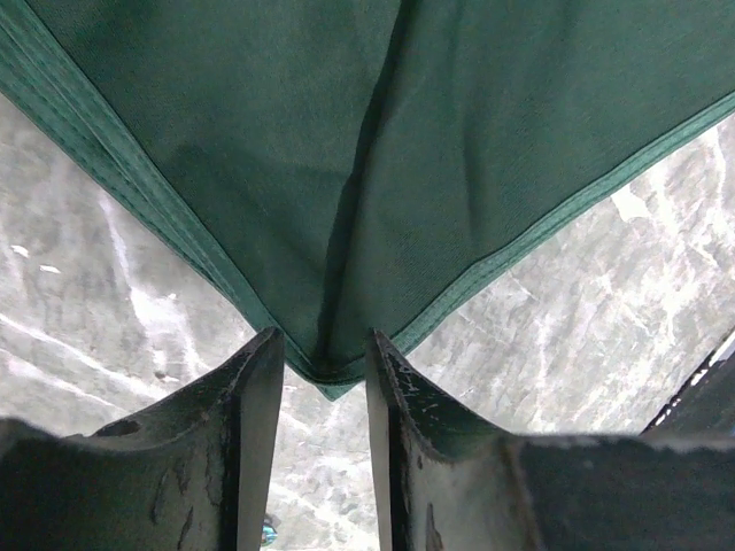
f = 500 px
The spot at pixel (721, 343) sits 266 millimetres from the camera.
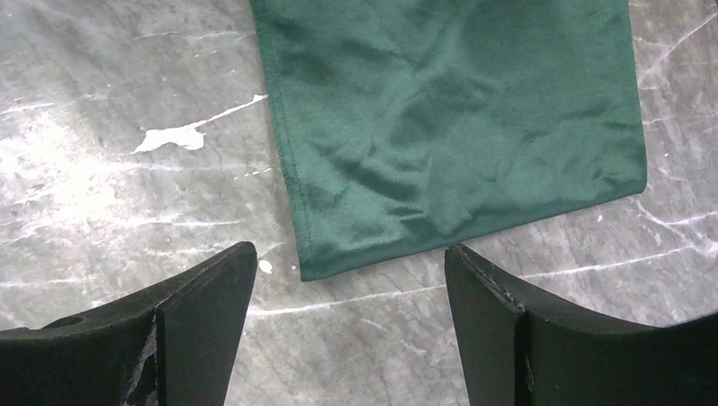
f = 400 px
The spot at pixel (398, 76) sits 234 millimetres from the camera.
